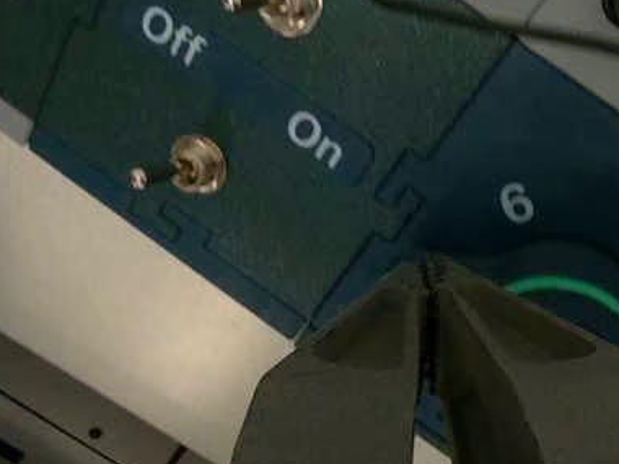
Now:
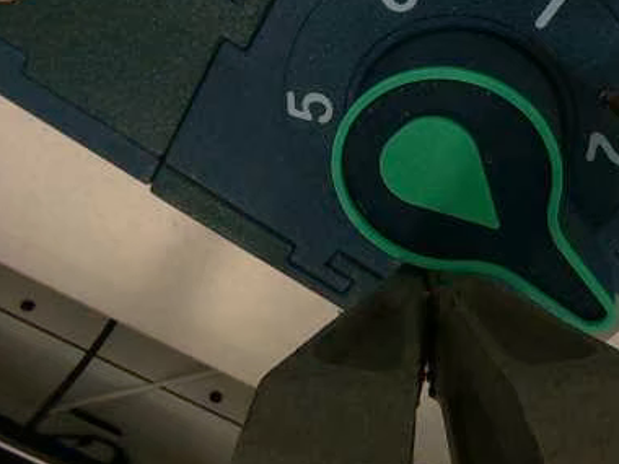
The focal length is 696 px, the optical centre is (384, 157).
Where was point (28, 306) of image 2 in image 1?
[96, 434]
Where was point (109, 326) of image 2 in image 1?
[176, 456]
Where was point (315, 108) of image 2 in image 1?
hidden
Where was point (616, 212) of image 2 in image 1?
out of view
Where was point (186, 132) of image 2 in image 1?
[333, 301]
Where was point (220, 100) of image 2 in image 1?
[365, 278]
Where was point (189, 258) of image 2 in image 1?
hidden
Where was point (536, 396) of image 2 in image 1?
on the gripper
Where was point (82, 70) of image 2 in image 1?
[254, 248]
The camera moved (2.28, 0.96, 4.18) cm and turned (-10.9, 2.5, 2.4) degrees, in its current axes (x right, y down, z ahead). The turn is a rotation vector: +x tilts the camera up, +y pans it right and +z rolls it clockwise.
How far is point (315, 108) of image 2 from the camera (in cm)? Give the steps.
In image 1: hidden, so can't triangulate
Estimated depth: about 14.7 cm
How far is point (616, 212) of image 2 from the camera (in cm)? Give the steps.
In image 1: out of view, so can't triangulate
Estimated depth: about 14.4 cm
